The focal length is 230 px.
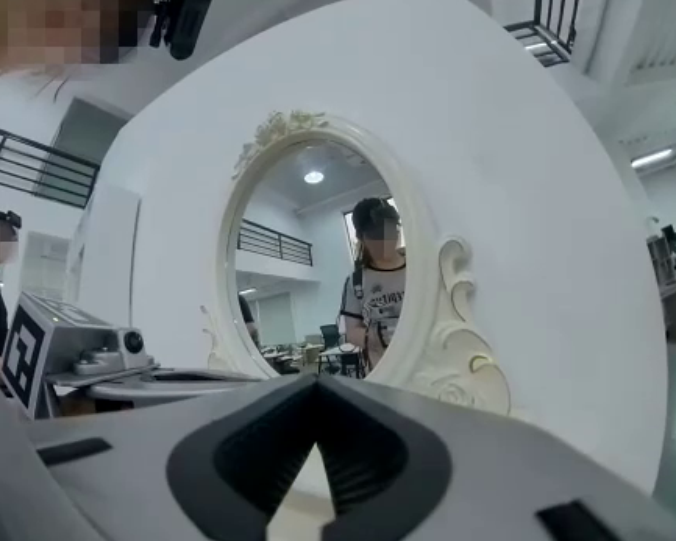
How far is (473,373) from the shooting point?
298 millimetres

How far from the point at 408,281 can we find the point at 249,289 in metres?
0.395

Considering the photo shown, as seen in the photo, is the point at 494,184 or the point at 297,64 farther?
the point at 297,64

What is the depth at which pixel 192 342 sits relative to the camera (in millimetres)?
631

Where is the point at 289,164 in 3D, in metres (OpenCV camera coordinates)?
(-0.115, -0.255, 0.523)

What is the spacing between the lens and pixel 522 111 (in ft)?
1.022

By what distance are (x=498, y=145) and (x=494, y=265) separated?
0.207 m

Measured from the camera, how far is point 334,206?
0.477m

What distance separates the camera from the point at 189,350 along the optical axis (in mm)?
635

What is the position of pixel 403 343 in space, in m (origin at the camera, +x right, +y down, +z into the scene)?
(0.096, 0.107, 0.335)

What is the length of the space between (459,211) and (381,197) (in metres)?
0.136

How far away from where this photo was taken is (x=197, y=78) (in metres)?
0.925

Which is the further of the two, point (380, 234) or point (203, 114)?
point (203, 114)

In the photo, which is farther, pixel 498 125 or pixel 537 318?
pixel 498 125

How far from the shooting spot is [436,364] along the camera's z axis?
32.2cm

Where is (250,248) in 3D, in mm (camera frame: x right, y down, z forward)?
(-224, -55, 577)

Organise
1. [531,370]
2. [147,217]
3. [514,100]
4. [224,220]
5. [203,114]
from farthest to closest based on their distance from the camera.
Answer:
[147,217] → [203,114] → [224,220] → [514,100] → [531,370]

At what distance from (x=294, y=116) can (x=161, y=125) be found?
122.5 cm

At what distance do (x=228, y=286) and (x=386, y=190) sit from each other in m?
0.430

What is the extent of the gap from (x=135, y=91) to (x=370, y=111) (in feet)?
12.510

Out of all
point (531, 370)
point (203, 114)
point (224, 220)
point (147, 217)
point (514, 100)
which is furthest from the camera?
point (147, 217)

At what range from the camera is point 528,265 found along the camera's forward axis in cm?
29.5

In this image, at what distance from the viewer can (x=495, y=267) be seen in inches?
12.39
